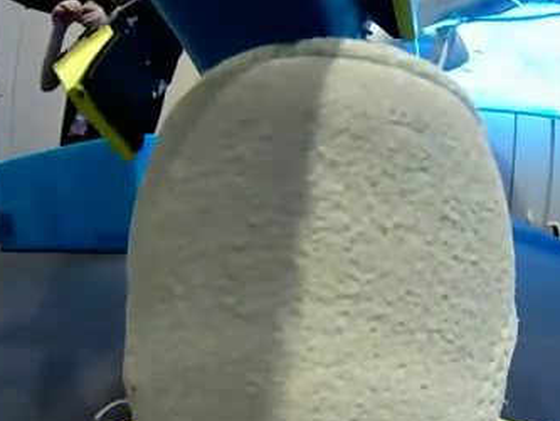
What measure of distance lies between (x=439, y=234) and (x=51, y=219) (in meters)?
0.51

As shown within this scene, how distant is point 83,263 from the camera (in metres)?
0.37

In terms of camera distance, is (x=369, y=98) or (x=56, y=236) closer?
(x=369, y=98)

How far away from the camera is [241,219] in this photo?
4.6 cm

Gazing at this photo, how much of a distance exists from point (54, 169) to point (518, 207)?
2314 millimetres

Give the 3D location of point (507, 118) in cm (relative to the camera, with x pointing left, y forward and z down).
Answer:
(-137.8, 185.9, -64.3)

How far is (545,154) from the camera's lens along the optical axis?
1731mm

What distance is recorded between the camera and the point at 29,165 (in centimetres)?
41.2

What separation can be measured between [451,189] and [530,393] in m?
0.17

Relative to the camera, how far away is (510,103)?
5.008ft

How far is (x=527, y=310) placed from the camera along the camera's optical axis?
231 millimetres

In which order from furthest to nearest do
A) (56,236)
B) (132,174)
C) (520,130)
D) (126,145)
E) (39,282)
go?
(520,130)
(56,236)
(132,174)
(39,282)
(126,145)

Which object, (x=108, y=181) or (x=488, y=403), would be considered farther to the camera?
(x=108, y=181)

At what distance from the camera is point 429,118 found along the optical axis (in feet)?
0.16

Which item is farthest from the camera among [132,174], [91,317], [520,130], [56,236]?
[520,130]

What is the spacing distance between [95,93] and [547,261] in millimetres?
489

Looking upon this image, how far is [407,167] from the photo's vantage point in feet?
0.15

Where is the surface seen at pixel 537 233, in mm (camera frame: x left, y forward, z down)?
(-468, 530, 22)

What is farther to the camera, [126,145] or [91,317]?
[91,317]

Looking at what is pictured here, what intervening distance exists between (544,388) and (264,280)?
18.7 cm

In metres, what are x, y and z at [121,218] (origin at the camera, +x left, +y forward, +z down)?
(0.192, 0.404, 0.003)

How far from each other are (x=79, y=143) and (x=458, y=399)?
462mm

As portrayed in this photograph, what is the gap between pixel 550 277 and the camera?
30.8 cm
